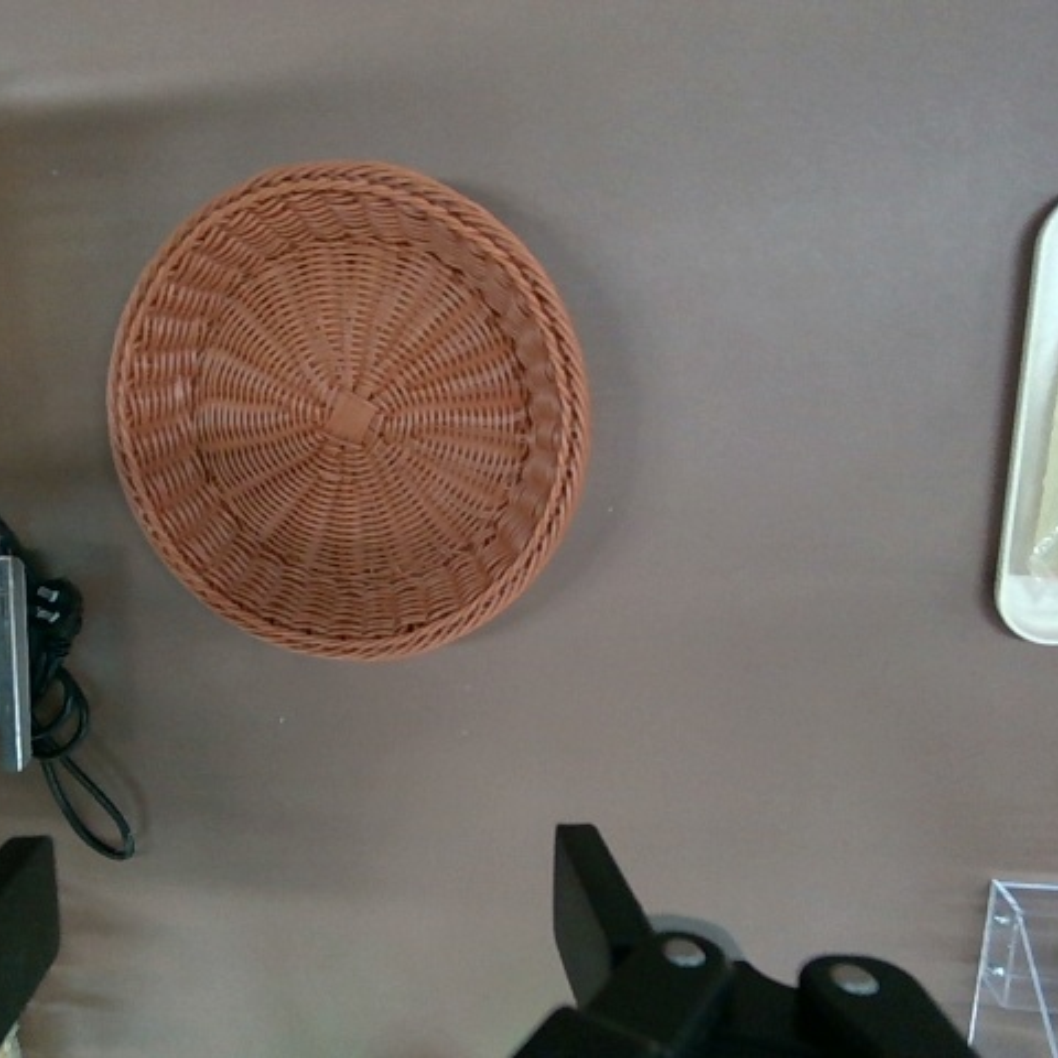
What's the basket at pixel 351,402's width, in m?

Approximately 0.287 m

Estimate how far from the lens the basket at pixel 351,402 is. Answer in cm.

Approximately 53.4 cm

